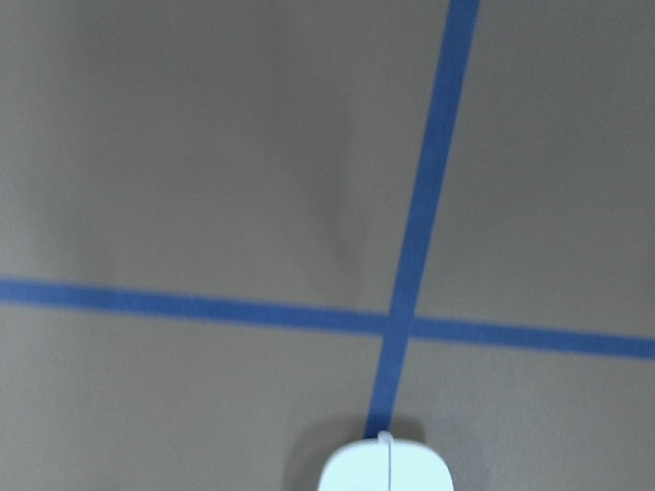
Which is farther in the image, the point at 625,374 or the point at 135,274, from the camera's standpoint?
the point at 625,374

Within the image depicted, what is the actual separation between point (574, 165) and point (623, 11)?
0.051m

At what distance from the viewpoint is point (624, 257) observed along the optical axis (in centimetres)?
19.2

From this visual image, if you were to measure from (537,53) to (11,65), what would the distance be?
166 mm

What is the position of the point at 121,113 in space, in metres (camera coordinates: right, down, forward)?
(-0.066, -0.042, 0.165)

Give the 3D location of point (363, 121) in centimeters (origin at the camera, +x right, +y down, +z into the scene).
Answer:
(1.2, -4.1, 16.9)

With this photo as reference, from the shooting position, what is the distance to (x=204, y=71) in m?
0.162

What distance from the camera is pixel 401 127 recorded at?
171mm

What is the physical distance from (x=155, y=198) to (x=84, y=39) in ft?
0.173

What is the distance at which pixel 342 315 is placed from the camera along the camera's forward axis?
0.191m

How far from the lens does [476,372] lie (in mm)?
201

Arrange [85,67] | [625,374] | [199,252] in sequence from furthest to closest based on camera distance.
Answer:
[625,374], [199,252], [85,67]

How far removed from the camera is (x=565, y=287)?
194 mm

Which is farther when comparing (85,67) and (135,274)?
(135,274)

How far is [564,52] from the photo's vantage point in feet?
0.550

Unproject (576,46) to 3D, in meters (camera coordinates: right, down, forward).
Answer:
(0.081, -0.065, 0.167)

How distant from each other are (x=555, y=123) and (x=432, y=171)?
0.146 ft

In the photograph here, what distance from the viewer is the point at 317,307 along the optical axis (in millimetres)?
190

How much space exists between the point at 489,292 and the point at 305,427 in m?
0.090

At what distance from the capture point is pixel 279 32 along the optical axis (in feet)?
0.525

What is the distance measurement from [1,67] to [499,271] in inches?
7.05

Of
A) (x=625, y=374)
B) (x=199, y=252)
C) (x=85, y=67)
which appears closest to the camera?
(x=85, y=67)

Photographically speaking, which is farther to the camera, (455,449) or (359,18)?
(455,449)
